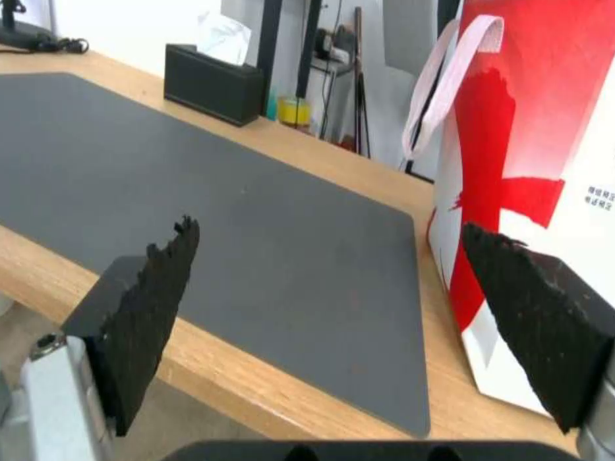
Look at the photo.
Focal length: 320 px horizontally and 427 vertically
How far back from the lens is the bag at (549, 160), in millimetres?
Depth: 258mm.
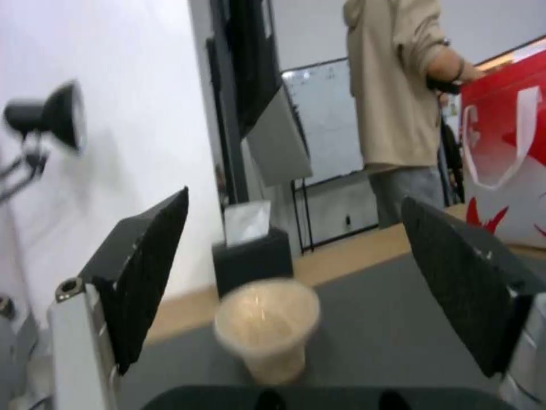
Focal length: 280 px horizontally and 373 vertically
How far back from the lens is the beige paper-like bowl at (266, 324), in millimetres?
Depth: 459mm.
